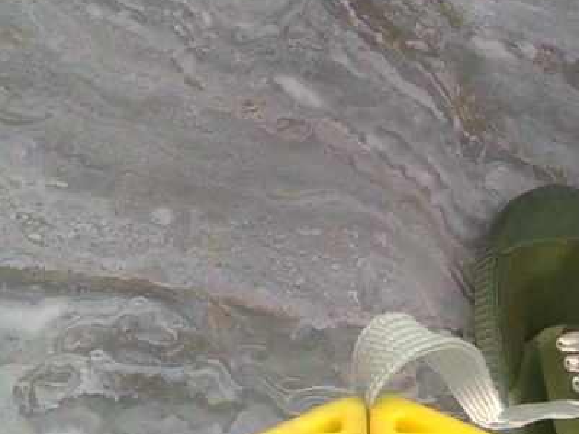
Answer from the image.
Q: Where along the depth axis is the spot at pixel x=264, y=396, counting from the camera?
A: about 302 millimeters
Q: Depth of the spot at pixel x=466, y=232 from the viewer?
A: about 357 millimeters
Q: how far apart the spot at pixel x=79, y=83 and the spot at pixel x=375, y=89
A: about 177 millimeters
